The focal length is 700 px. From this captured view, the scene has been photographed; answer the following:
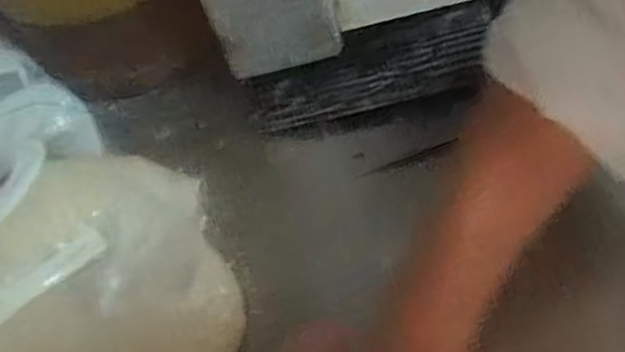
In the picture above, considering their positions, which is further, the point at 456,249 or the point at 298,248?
the point at 298,248

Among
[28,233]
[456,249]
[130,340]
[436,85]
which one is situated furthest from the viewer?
[436,85]

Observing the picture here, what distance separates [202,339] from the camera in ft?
1.351

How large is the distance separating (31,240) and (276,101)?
0.191 meters

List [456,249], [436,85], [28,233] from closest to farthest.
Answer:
[456,249], [28,233], [436,85]

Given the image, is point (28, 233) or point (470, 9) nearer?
point (28, 233)

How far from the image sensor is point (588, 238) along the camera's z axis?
1.446 feet

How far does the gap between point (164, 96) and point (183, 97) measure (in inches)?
0.65

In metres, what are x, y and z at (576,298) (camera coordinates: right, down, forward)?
(0.177, 0.082, 0.445)

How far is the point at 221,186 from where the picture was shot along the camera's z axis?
50.9 cm

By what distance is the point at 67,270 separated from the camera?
1.431 feet

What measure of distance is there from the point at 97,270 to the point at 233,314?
0.083 meters

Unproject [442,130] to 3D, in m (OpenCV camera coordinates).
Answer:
(0.092, -0.032, 0.485)

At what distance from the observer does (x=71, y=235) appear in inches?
17.73

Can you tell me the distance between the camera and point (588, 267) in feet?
1.451

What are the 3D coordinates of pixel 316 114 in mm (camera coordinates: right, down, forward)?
(5, -45, 525)

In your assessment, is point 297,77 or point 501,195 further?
point 297,77

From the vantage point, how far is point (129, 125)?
550 millimetres

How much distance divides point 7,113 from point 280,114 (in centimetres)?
18.2

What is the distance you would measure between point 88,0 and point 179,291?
21.5 centimetres

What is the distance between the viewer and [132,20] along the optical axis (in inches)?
20.80

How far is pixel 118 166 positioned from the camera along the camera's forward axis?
1.632 ft

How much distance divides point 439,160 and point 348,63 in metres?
0.107
